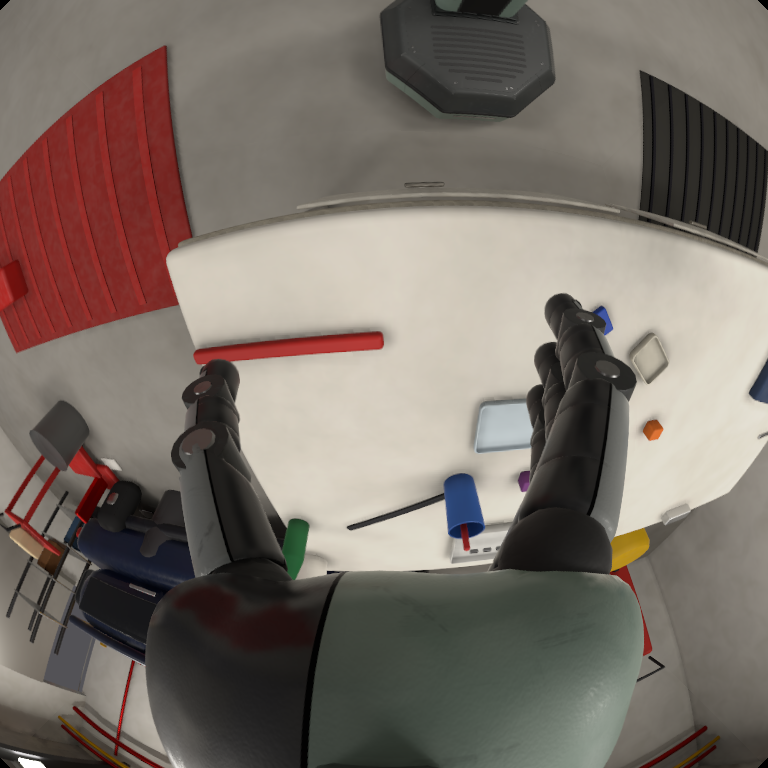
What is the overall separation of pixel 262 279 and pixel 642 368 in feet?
1.985

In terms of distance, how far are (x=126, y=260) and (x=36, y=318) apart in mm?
1124

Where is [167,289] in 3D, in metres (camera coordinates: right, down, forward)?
(-0.977, -0.427, 1.188)

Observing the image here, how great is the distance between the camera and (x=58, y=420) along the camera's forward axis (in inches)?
59.80

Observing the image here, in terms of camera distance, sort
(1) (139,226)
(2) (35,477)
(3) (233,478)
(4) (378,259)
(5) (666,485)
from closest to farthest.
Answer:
(3) (233,478) < (4) (378,259) < (5) (666,485) < (1) (139,226) < (2) (35,477)

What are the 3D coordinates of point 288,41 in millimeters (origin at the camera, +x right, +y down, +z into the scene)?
(-336, -1207, 636)

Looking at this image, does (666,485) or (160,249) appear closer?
(666,485)

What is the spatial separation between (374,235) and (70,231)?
1.796 m

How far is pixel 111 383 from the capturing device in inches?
60.49

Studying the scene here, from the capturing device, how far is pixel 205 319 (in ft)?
1.304

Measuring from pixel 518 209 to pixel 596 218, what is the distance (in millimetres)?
115

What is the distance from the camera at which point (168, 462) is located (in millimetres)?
1956

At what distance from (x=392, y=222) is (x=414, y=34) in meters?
0.792

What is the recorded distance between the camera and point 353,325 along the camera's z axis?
0.405 meters

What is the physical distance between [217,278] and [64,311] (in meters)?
1.880

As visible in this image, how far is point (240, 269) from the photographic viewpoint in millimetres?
358

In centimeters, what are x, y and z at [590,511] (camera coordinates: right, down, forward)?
(3.2, 2.0, 4.0)

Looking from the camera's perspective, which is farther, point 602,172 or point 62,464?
point 62,464

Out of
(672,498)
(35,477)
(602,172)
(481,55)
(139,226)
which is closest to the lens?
(481,55)

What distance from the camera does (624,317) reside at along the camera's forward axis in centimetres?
38.1

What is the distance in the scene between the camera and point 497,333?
408 mm

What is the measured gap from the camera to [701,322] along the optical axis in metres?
0.370

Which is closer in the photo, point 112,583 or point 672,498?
point 672,498
